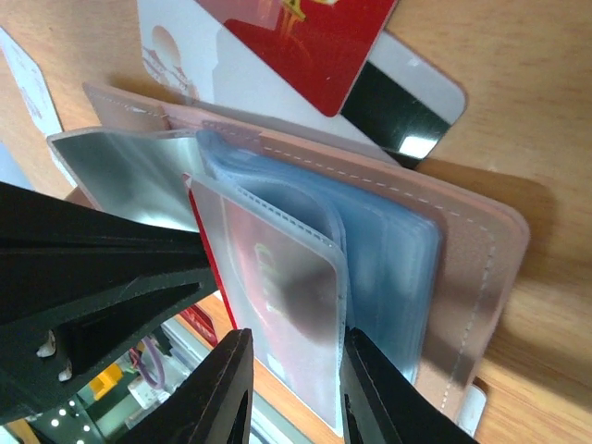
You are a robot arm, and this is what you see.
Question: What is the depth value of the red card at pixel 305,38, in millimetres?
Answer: The camera is 67 mm from the red card at pixel 305,38.

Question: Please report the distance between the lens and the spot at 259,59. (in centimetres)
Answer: Looks like 7.8 cm.

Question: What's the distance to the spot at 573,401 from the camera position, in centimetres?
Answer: Estimated at 7.1 cm.

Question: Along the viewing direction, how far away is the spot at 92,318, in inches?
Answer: Looks like 5.0 in.

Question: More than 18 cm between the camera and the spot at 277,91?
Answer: no

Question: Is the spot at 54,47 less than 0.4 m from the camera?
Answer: yes

